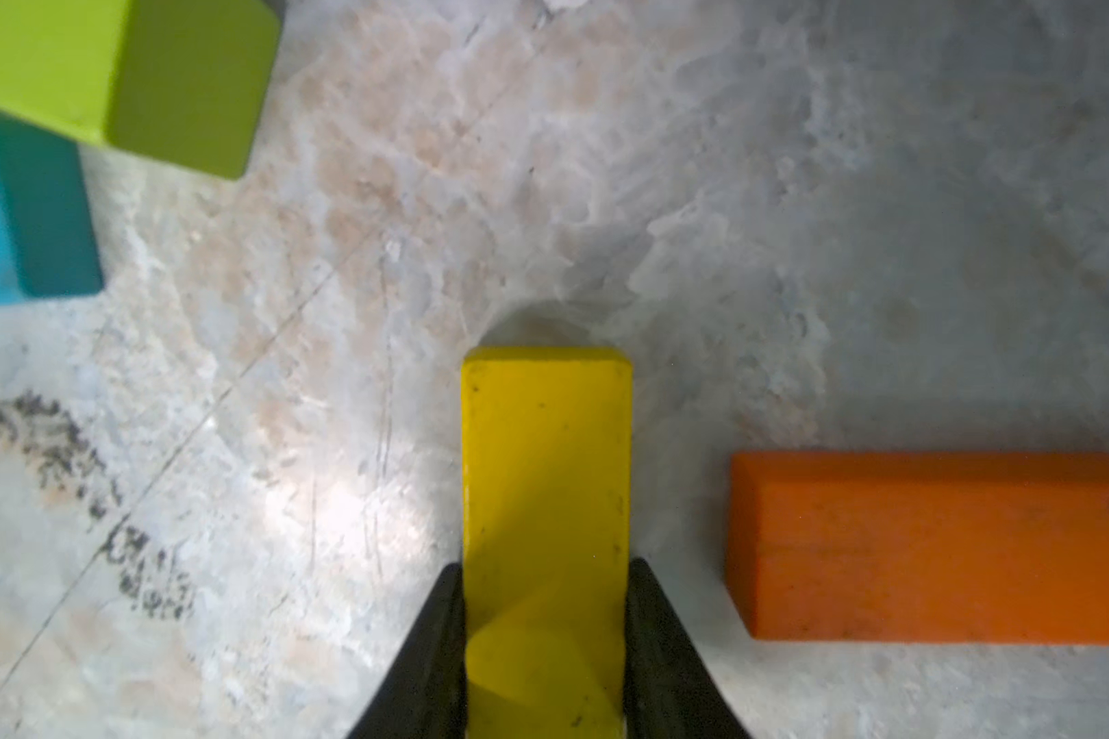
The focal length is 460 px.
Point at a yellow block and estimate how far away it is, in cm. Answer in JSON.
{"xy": [546, 401], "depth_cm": 7.8}
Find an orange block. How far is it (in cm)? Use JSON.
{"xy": [875, 546], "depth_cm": 8.1}
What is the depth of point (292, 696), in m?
0.102
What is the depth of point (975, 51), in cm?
8.5
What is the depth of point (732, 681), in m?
0.100
